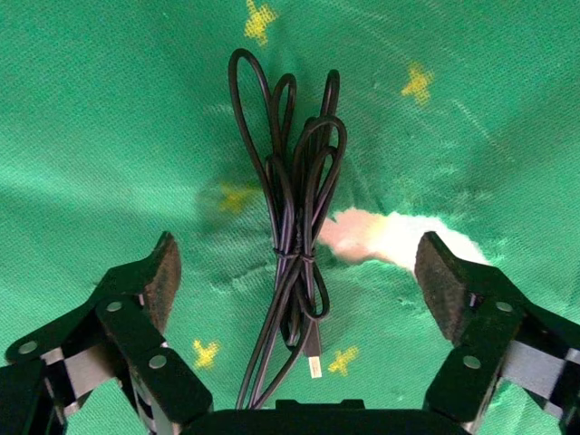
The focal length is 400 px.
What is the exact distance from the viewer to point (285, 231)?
14.8 centimetres

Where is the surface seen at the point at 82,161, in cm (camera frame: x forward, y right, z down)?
(14.9, -8.0, -2.2)

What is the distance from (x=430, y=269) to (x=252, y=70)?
0.319 ft

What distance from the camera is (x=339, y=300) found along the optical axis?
0.172 m

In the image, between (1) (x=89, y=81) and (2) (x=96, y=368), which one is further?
(1) (x=89, y=81)

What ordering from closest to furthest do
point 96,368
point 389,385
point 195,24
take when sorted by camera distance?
1. point 96,368
2. point 195,24
3. point 389,385

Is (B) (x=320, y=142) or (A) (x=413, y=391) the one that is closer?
(B) (x=320, y=142)

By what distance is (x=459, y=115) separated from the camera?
16.0 centimetres

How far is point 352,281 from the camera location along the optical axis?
0.171 metres

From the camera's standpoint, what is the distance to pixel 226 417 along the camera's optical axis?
6.7 cm

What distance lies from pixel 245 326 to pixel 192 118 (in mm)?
90

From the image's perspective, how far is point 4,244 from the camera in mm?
153

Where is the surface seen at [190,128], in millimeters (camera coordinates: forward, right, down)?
(151, -38, -34)

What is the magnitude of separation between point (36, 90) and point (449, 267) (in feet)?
0.519

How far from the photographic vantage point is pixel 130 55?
14.3 centimetres

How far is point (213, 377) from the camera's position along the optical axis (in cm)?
17.5

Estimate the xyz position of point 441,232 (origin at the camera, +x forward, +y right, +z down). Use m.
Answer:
(0.170, 0.064, 0.006)

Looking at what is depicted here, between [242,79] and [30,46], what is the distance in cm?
7.8

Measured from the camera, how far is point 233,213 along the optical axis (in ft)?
0.523

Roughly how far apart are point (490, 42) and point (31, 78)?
17.4 cm

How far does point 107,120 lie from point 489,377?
14.6cm

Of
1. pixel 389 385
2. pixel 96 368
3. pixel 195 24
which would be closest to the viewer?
pixel 96 368

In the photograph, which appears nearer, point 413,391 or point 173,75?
point 173,75
